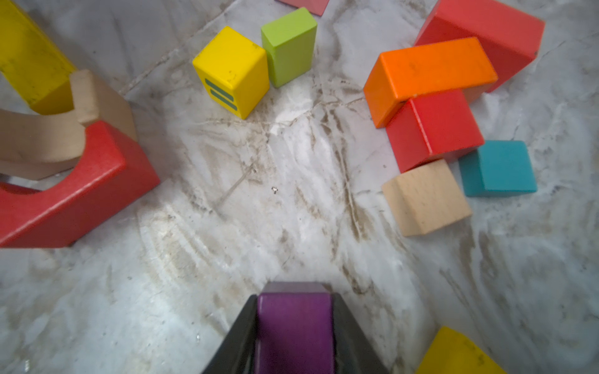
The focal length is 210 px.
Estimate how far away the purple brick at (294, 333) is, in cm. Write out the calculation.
Real size ~ 2.8 cm
Opposite edges: (257, 333), (332, 333)
Size in pixels = 332 - 257 = 75 px
Distance from the camera = focal length * real size / size in pixels = 210 * 2.8 / 75 = 7.8 cm
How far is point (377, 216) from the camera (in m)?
0.120
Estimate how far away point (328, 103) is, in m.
0.138
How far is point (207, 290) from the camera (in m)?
0.108
